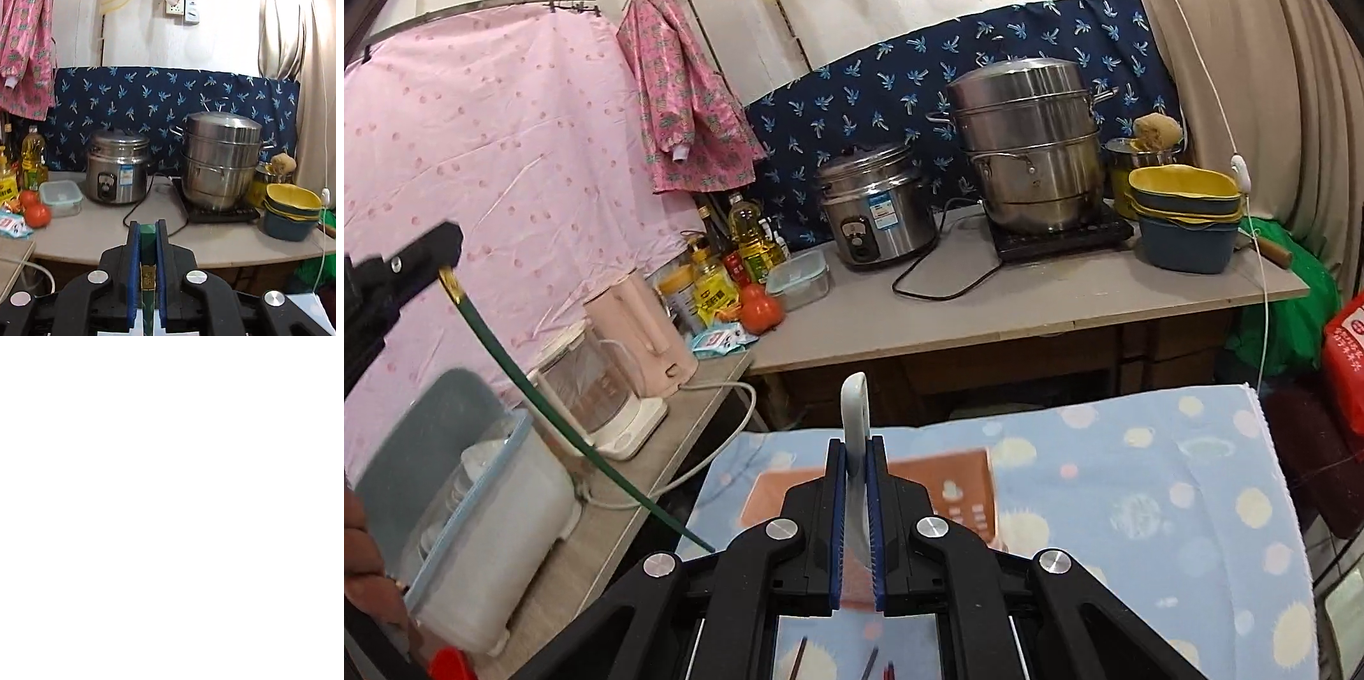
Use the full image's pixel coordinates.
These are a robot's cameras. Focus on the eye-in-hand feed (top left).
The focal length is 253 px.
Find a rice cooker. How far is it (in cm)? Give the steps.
Pixel: (116, 171)
Edge pixels: (86, 165), (147, 169)
Size in pixels = sqrt((147 - 86)^2 + (169 - 165)^2) = 61 px
True size ≈ 22.6 cm
Depth = focal length * true size / size in pixels = 253 * 22.6 / 61 = 93.7 cm
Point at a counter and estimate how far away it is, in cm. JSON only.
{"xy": [209, 240], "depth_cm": 76.8}
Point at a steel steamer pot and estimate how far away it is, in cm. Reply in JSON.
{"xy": [223, 162], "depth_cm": 79.8}
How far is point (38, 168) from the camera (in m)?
0.940
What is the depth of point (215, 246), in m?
0.736
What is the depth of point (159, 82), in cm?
108.3
